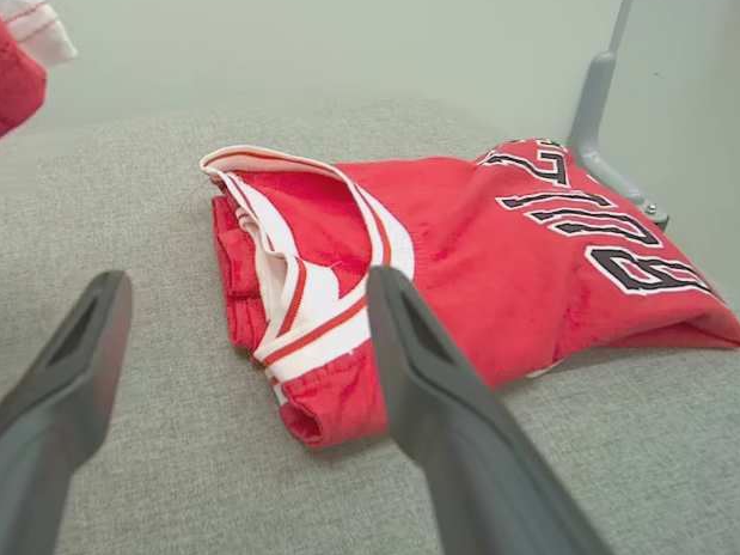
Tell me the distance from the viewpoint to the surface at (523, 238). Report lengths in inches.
Somewhere near 11 inches.
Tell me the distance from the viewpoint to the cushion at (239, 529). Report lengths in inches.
Somewhere near 7 inches.
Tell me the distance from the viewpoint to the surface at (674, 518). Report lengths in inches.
Somewhere near 9 inches.
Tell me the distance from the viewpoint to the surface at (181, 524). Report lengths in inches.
Somewhere near 7 inches.
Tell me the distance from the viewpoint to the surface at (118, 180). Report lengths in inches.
Somewhere near 13 inches.
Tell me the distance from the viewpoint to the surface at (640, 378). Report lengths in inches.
Somewhere near 10 inches.
